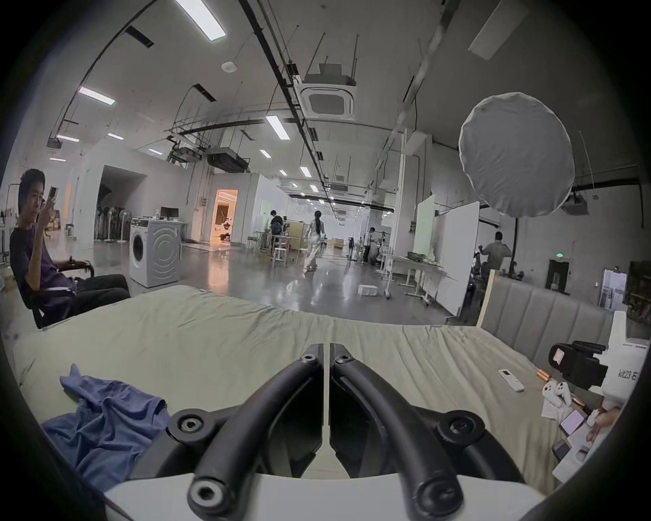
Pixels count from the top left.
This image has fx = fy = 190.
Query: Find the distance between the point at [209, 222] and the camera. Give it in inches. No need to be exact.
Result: 263 in
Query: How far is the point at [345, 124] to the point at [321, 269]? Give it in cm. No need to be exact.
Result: 500 cm
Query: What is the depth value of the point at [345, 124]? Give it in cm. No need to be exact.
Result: 557 cm
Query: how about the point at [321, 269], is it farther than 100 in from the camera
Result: yes
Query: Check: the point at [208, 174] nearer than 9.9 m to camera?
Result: yes
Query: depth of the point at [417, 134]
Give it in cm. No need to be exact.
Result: 325 cm
